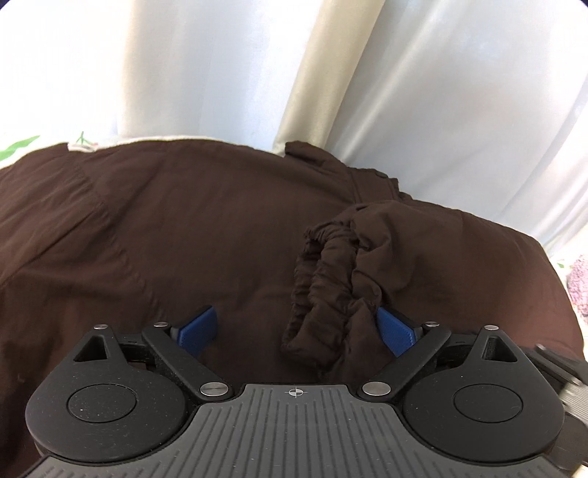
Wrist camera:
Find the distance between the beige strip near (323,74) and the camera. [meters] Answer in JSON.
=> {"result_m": 0.247}
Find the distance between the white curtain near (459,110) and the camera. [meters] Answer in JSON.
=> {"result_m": 0.271}
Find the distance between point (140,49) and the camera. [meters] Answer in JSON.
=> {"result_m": 0.232}
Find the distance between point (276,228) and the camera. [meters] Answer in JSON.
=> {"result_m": 0.232}
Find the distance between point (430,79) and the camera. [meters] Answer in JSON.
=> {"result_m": 0.251}
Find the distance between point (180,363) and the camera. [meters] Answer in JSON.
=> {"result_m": 0.070}
